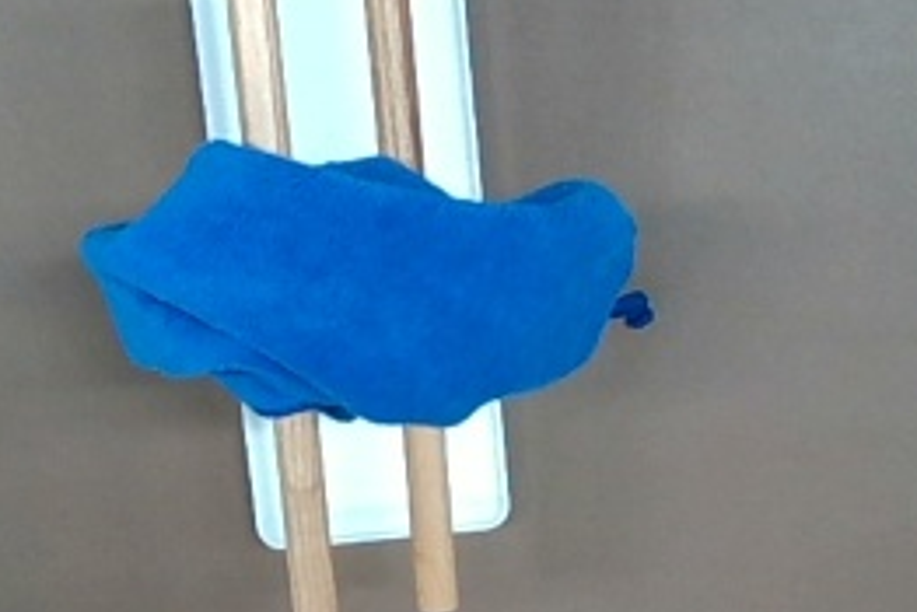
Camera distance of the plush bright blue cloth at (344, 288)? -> 39.9 centimetres.
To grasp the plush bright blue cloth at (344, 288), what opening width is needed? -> 8.0 centimetres.
